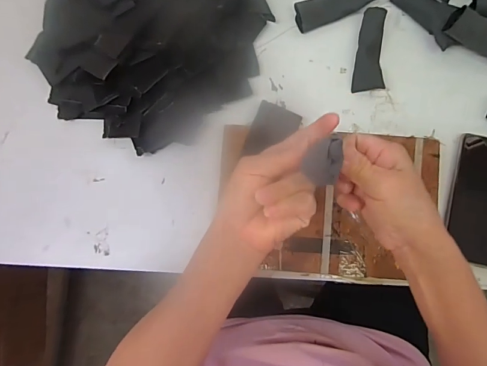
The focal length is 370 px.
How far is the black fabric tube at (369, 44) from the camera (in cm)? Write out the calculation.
Opposite edges: (370, 7), (368, 91)
Actual size: about 10.8 cm
Size in pixels = sqrt((370 - 368)^2 + (91 - 7)^2) = 84 px
Depth = focal length * actual size / size in pixels = 370 * 10.8 / 84 = 47.6 cm
